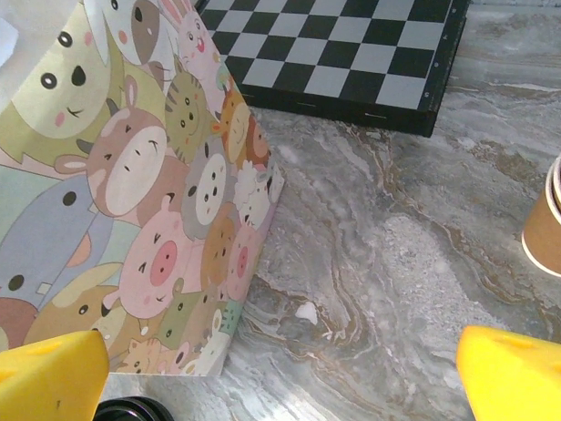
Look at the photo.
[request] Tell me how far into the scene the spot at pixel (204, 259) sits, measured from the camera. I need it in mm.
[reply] Somewhere near 251 mm.
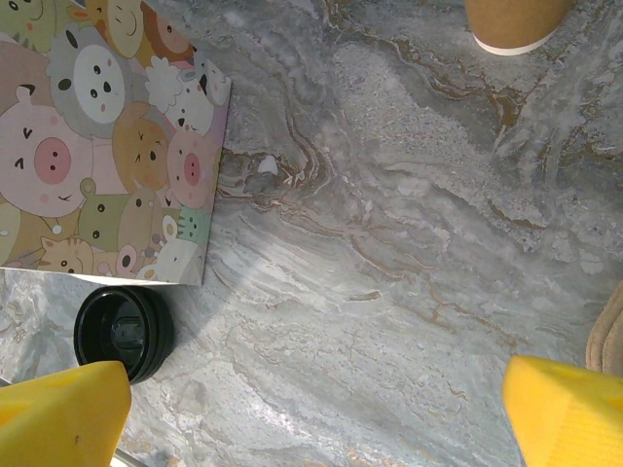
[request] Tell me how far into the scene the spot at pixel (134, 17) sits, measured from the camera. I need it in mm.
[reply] Somewhere near 277 mm.
